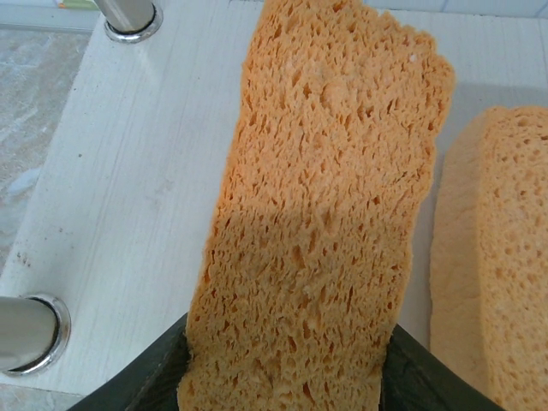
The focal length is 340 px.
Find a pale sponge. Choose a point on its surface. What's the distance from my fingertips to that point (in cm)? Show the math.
Where the fingertips would meet: pixel (284, 328), depth ≈ 9.5 cm
Pale sponge: pixel (347, 89), depth ≈ 7.2 cm
Ahead = object depth - fingertip depth = 7.2 - 9.5 = -2.3 cm
Right of the fingertips ≈ 1.3 cm
Down from the fingertips ≈ -6.0 cm
Distance = √(ahead² + right² + down²) = √((-2.3)² + 1.3² + (-6.0)²) = 6.6 cm
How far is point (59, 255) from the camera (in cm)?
13.9
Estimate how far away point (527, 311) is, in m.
0.096
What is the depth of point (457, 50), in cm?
16.8
